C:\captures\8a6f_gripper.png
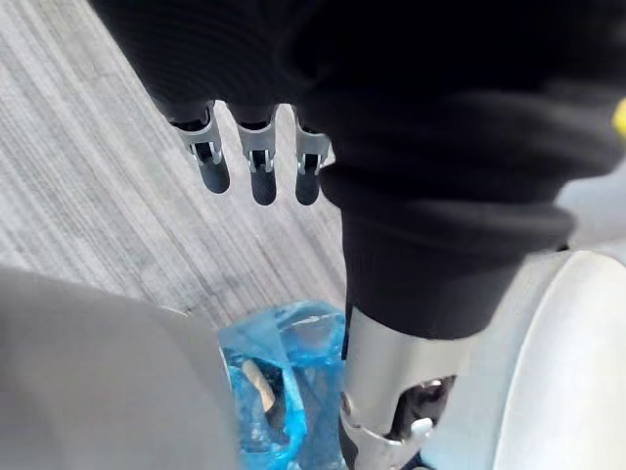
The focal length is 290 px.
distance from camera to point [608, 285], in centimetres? Relative to the camera, point [608, 285] sits at a depth of 55.0cm.
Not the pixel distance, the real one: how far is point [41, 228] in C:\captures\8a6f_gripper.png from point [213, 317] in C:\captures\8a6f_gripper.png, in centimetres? The direct distance between point [41, 228] in C:\captures\8a6f_gripper.png and point [213, 317] in C:\captures\8a6f_gripper.png works out to 30.1cm.
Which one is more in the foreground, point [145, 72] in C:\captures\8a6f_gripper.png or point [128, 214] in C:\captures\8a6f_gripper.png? Looking at point [145, 72] in C:\captures\8a6f_gripper.png and point [128, 214] in C:\captures\8a6f_gripper.png, the camera sits closer to point [145, 72] in C:\captures\8a6f_gripper.png.
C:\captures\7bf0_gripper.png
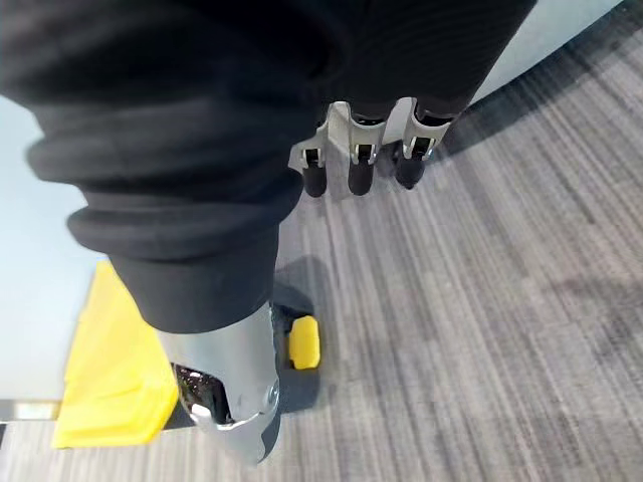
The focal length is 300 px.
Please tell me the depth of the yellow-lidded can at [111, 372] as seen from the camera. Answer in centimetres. From the viewpoint of this photo, the yellow-lidded can at [111, 372] is 43.4cm away.
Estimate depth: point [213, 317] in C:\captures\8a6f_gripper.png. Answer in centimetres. Point [213, 317] in C:\captures\8a6f_gripper.png appears at a camera distance of 55.7cm.
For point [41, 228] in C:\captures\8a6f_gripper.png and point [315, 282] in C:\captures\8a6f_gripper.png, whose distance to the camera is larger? Given point [41, 228] in C:\captures\8a6f_gripper.png and point [315, 282] in C:\captures\8a6f_gripper.png, the farther one from the lens is point [315, 282] in C:\captures\8a6f_gripper.png.
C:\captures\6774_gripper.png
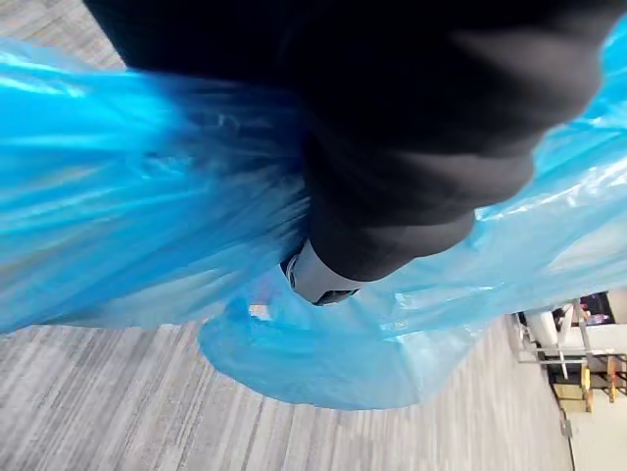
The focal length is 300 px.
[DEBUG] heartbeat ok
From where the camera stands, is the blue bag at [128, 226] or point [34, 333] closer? Checking the blue bag at [128, 226] against point [34, 333], the one with less depth is the blue bag at [128, 226].
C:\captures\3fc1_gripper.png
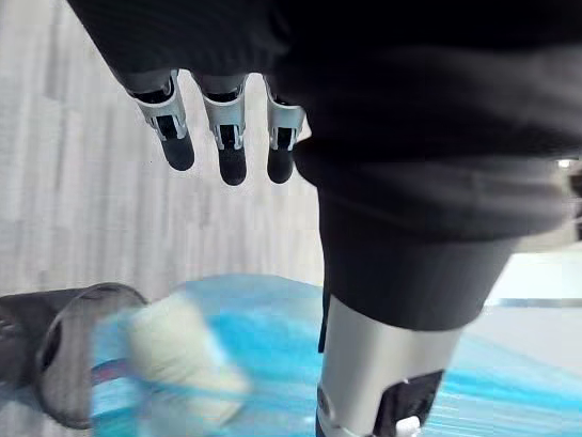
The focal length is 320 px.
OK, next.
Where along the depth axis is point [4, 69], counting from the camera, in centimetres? The z-distance from the camera to point [4, 69] is 58.7cm.
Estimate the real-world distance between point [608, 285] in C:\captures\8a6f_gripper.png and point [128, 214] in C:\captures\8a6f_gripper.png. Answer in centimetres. The direct distance between point [608, 285] in C:\captures\8a6f_gripper.png and point [128, 214] in C:\captures\8a6f_gripper.png works out to 88.4cm.
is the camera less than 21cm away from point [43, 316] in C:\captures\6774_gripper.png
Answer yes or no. Yes
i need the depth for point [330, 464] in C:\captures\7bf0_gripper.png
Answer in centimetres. Seen from the camera, point [330, 464] in C:\captures\7bf0_gripper.png lies at a depth of 60.6cm.
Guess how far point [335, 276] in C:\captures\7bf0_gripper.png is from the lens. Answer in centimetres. Seen from the camera, point [335, 276] in C:\captures\7bf0_gripper.png lies at a depth of 77.5cm.
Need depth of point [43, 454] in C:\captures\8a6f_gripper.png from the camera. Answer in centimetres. The image puts point [43, 454] in C:\captures\8a6f_gripper.png at a depth of 14.4cm.
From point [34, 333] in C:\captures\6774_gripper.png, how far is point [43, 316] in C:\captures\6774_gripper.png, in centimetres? In the real scene, point [34, 333] in C:\captures\6774_gripper.png and point [43, 316] in C:\captures\6774_gripper.png are separated by 50.8cm, point to point.
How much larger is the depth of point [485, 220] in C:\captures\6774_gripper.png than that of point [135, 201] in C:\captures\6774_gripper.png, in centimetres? The range offset of point [485, 220] in C:\captures\6774_gripper.png beyond point [135, 201] in C:\captures\6774_gripper.png is 3.7cm.
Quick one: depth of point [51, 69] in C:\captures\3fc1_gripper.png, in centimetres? Point [51, 69] in C:\captures\3fc1_gripper.png lies at roughly 66.2cm from the camera.
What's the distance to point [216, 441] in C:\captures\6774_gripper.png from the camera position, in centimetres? In camera coordinates, point [216, 441] in C:\captures\6774_gripper.png has a depth of 64.2cm.
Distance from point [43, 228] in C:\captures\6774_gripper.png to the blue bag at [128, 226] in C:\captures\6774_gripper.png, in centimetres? Going straight from the blue bag at [128, 226] in C:\captures\6774_gripper.png to point [43, 228] in C:\captures\6774_gripper.png covers 1.9cm.
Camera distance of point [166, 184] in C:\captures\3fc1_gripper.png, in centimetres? Point [166, 184] in C:\captures\3fc1_gripper.png sits 92.3cm from the camera.
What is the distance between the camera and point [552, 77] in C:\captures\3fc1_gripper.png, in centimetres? The image puts point [552, 77] in C:\captures\3fc1_gripper.png at a depth of 4.5cm.
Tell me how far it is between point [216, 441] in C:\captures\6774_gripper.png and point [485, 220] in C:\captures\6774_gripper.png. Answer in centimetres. Point [216, 441] in C:\captures\6774_gripper.png and point [485, 220] in C:\captures\6774_gripper.png sit about 73.9cm from each other.
